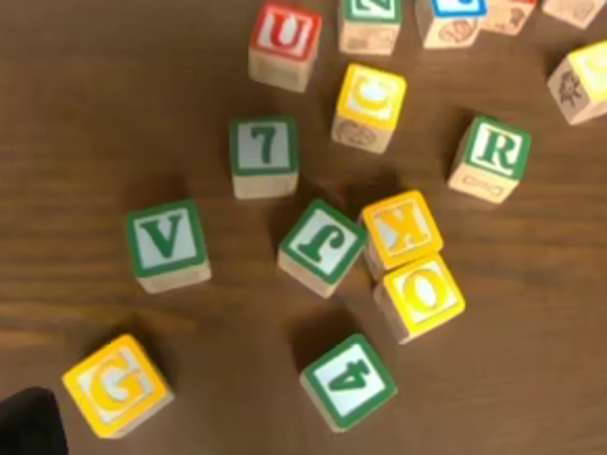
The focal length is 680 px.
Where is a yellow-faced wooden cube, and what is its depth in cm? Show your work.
Pixel: (370, 103)
Edges: (357, 147), (379, 69)
Apparent span = √((379 − 357)² + (147 − 69)²) = 81 px
True span ≈ 4.1 cm
Distance from the camera = focal length × true span / apparent span = 680 × 4.1 / 81 = 34.4 cm
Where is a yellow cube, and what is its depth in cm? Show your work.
Pixel: (119, 389)
Edges: (92, 353), (140, 422)
Apparent span = √((140 − 92)² + (422 − 353)²) = 84 px
True span ≈ 3.4 cm
Distance from the camera = focal length × true span / apparent span = 680 × 3.4 / 84 = 27.5 cm
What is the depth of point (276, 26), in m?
0.339
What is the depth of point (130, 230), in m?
0.291
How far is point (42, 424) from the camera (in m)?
0.091
